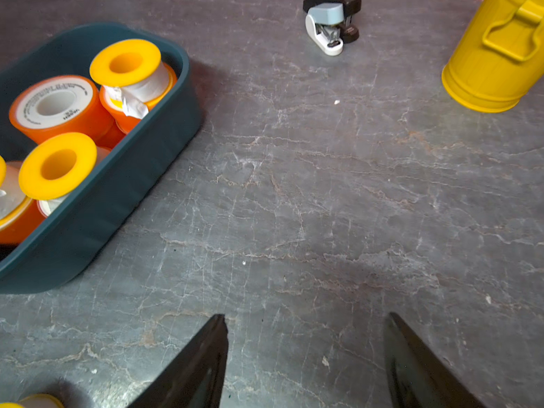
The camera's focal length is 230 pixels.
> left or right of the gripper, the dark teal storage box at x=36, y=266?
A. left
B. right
A
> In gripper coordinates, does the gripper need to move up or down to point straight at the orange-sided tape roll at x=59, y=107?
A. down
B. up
B
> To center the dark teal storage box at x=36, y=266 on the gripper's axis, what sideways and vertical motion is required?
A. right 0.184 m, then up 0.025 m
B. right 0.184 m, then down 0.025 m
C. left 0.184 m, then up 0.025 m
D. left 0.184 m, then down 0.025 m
D
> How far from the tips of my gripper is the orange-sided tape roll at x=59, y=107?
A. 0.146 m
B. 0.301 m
B
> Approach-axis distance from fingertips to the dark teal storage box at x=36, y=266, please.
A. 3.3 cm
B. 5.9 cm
B
